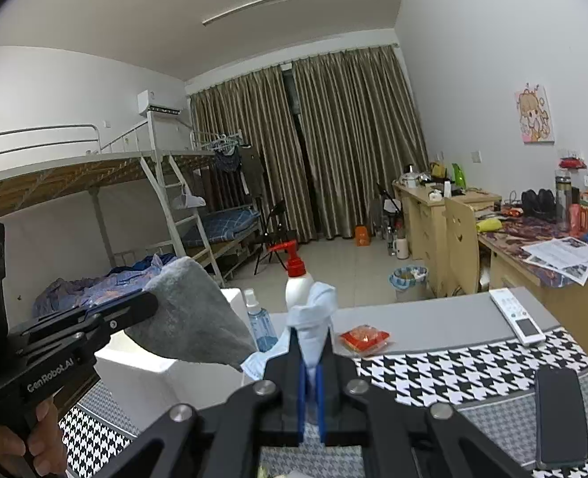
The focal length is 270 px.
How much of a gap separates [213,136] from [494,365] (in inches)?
168.74

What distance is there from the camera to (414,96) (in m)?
3.125

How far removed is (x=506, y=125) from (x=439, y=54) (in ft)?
4.096

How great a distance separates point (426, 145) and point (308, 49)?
2.179 m

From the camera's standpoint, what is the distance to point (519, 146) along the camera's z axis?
43.63 inches

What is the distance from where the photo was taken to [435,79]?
86.73 inches

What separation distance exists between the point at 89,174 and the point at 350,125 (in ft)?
10.354

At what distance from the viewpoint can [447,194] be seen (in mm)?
1629

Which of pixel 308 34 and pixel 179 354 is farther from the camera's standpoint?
pixel 308 34

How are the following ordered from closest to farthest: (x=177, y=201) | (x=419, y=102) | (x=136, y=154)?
(x=136, y=154), (x=177, y=201), (x=419, y=102)

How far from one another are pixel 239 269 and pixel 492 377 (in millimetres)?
3338

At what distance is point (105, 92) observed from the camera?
2.285 meters

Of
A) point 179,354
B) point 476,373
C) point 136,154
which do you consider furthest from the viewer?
point 136,154

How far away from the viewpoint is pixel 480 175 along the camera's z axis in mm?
1770

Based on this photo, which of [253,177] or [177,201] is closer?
[177,201]

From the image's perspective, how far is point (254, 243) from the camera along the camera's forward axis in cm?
350.7

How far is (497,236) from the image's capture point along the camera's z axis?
0.775 meters

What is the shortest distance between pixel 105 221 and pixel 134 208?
489mm

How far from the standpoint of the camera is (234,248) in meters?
3.388

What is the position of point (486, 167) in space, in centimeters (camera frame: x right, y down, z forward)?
(141.9, -57.4, 161.6)

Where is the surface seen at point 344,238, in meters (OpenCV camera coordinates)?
(0.725, -0.016, 3.914)

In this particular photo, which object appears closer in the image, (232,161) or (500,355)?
(500,355)

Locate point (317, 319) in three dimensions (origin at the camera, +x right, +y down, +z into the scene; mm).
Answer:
(9, 31, 103)
